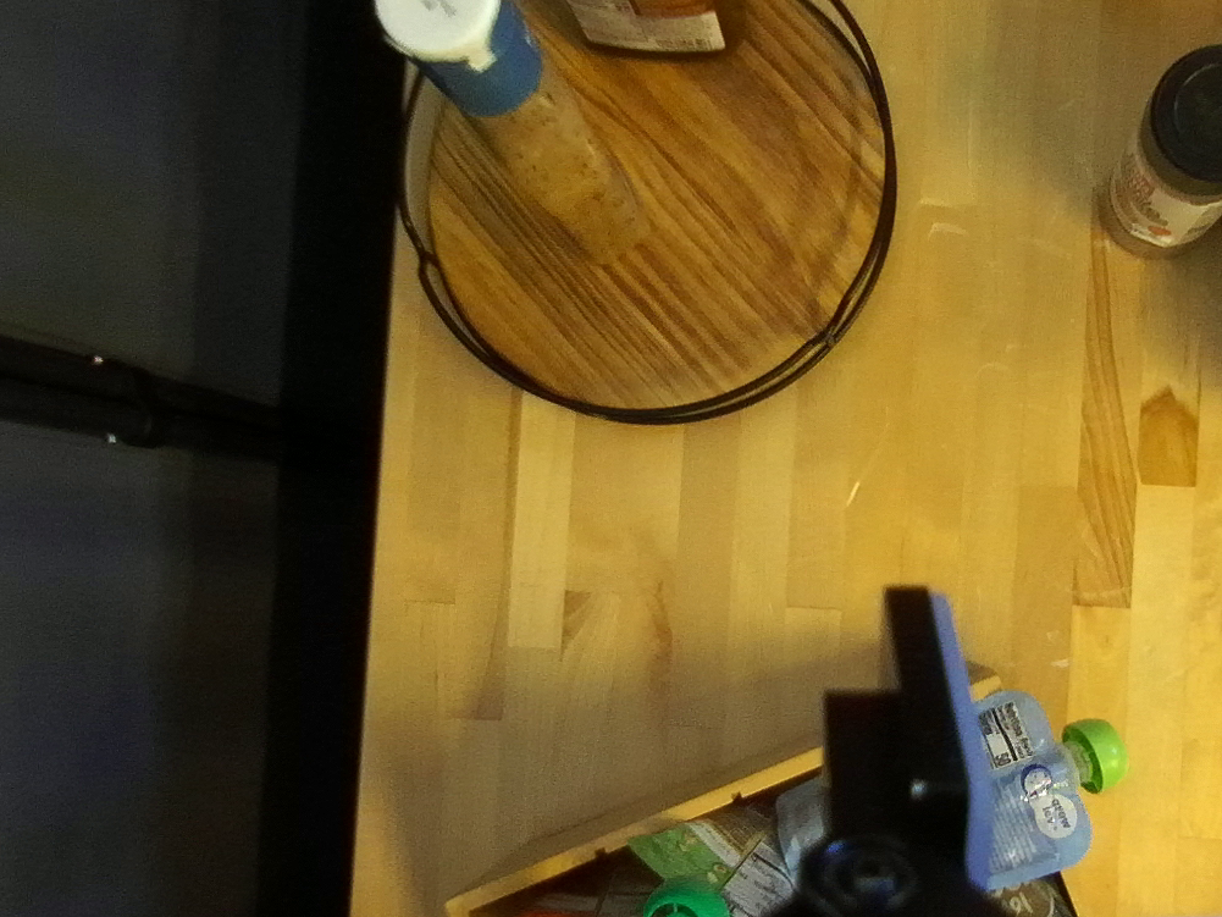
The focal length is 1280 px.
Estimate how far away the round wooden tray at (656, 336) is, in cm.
63.5
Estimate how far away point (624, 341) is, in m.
0.628
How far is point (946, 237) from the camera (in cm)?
64.1
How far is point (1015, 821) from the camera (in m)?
0.514
